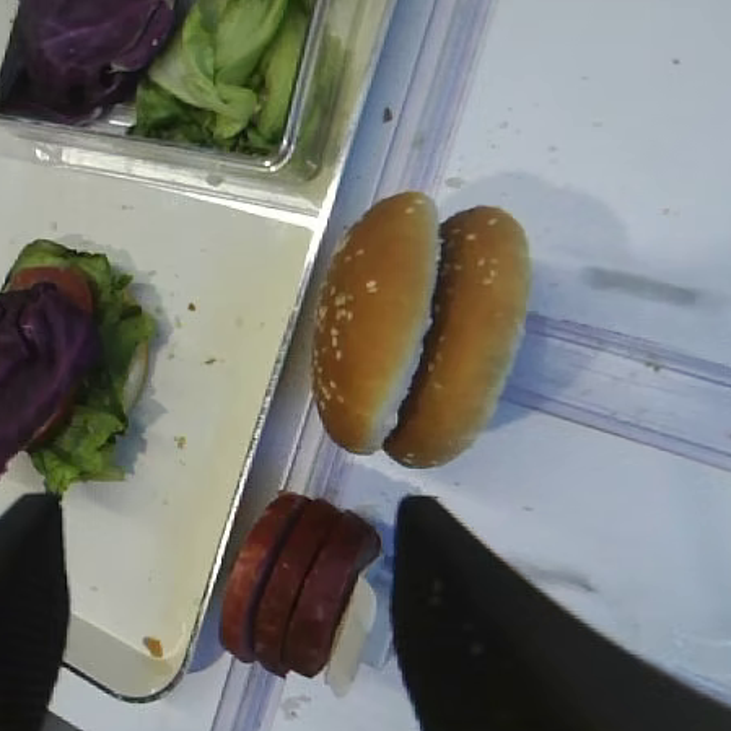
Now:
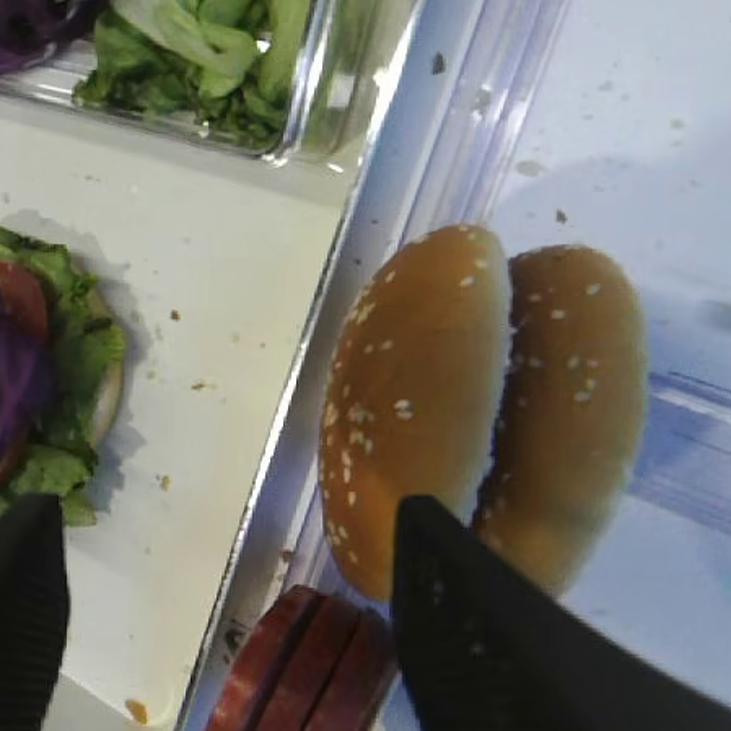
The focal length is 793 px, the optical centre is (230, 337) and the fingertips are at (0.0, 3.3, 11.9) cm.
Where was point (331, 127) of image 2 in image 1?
[311, 160]
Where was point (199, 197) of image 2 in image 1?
[211, 216]
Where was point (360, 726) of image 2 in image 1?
[347, 581]
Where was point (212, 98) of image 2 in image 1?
[224, 138]
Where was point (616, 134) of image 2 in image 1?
[512, 156]
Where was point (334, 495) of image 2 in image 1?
[326, 363]
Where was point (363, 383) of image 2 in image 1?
[345, 279]
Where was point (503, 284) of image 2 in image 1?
[435, 214]
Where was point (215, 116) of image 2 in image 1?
[226, 150]
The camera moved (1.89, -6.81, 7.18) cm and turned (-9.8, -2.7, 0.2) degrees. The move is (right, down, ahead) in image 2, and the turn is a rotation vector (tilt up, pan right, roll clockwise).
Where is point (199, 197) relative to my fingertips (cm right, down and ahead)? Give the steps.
Match in image 1: (211, 216)
Lens distortion: small
With the camera's turn undone = (211, 216) rotated by (9.8, 2.7, -0.2) degrees = (248, 72)
Shift in y = 72 - 197 = -125 px
Pixels from centre = 72 - 337 = -265 px
Depth = (focal length * move down - pixels from centre * move ahead) / shift = (793 * (-6.81) - (-265) * 7.18) / (-125) = (-5400.33 - (-1902.7)) / (-125) = -3497.63 / (-125) = 28.0 cm
Right of the camera = (x - centre x) * depth / focal length = (199 - 230) * 28.0 / 793 = -1.1 cm
Down from the camera = (y - centre y) * depth / focal length = (197 - 337) * 28.0 / 793 = -4.9 cm
Offset = (right, down, depth) - fingertips = (-1.1, -4.9, 28.0) - (0.0, 3.3, 11.9) = (-1.1, -8.2, 16.1) cm
Would closing now pinch that exact spot? no
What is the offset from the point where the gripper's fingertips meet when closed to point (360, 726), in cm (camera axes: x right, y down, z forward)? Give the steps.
Match in image 1: (347, 581)
Lens distortion: small
With the camera's turn undone = (347, 581) rotated by (9.8, 2.7, -0.2) degrees = (381, 439)
Shift in y = 439 - 726 = -287 px
Pixels from centre = 439 - 337 = 102 px
Depth = (focal length * move down - pixels from centre * move ahead) / shift = (793 * (-6.81) - 102 * 7.18) / (-287) = (-5400.33 - 732.36) / (-287) = -6132.69 / (-287) = 21.4 cm
Right of the camera = (x - centre x) * depth / focal length = (360 - 230) * 21.4 / 793 = 3.5 cm
Down from the camera = (y - centre y) * depth / focal length = (726 - 337) * 21.4 / 793 = 10.5 cm
Offset = (right, down, depth) - fingertips = (3.5, 10.5, 21.4) - (0.0, 3.3, 11.9) = (3.5, 7.2, 9.5) cm
Would closing now pinch that exact spot? no
